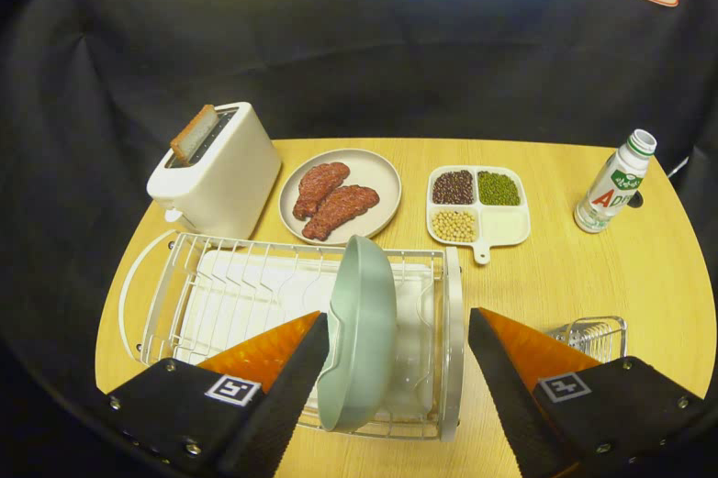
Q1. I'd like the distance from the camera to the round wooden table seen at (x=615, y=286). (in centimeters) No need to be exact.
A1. 34 cm

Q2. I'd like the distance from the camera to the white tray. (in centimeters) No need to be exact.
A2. 44 cm

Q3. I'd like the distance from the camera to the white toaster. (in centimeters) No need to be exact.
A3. 36 cm

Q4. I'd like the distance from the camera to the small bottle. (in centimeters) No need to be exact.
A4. 32 cm

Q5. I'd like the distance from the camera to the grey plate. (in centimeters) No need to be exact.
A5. 51 cm

